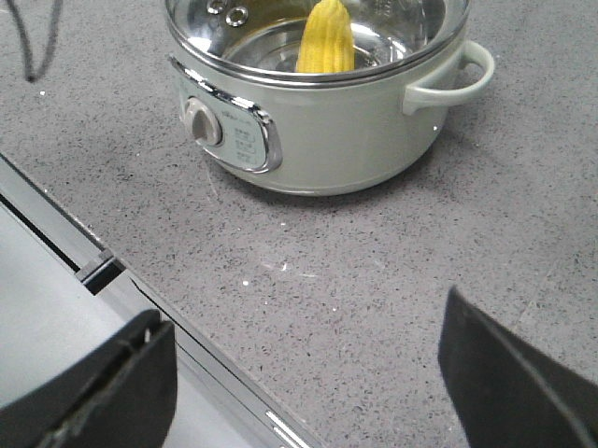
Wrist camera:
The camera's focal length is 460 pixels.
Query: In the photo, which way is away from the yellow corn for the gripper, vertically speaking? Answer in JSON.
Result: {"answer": "down"}
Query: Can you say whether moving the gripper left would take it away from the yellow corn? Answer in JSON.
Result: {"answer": true}
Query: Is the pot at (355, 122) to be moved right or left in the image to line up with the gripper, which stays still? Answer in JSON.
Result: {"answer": "left"}
